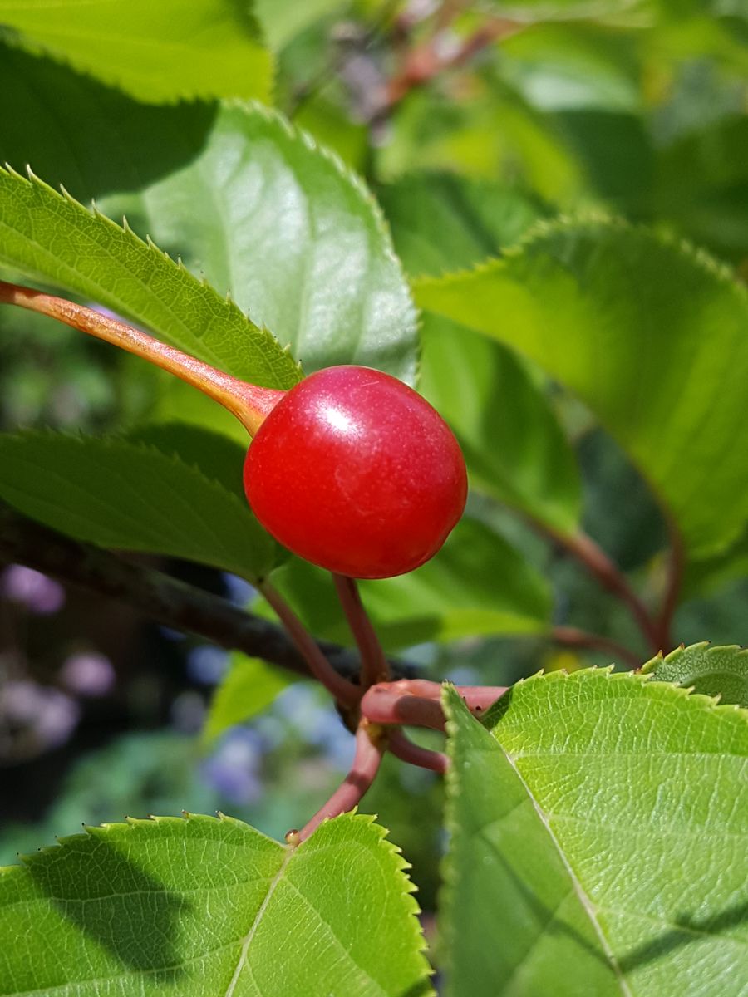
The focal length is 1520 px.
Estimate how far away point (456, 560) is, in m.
0.157
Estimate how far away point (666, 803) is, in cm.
9.1
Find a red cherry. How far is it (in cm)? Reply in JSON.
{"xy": [356, 473], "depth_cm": 8.5}
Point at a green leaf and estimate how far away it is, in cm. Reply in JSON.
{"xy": [288, 241], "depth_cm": 11.5}
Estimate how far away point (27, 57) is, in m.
0.110
